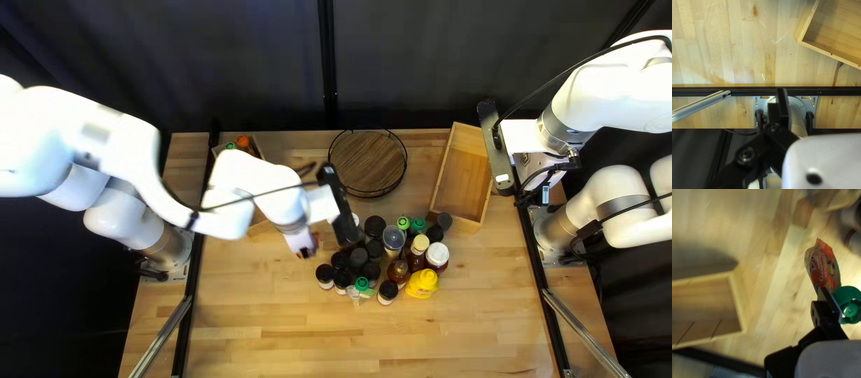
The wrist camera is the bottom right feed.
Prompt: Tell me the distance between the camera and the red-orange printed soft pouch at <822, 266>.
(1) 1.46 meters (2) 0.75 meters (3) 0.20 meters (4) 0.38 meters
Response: (3) 0.20 meters

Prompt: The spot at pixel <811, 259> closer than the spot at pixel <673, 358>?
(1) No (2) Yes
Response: (2) Yes

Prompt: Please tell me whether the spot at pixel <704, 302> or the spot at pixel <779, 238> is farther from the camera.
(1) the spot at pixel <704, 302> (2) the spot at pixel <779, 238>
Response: (1) the spot at pixel <704, 302>

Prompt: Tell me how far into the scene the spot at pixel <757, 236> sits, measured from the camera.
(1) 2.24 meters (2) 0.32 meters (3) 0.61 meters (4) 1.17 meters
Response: (2) 0.32 meters

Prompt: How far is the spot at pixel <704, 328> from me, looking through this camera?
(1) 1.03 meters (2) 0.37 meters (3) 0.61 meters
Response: (2) 0.37 meters

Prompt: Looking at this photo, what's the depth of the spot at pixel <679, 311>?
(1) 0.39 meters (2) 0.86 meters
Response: (1) 0.39 meters

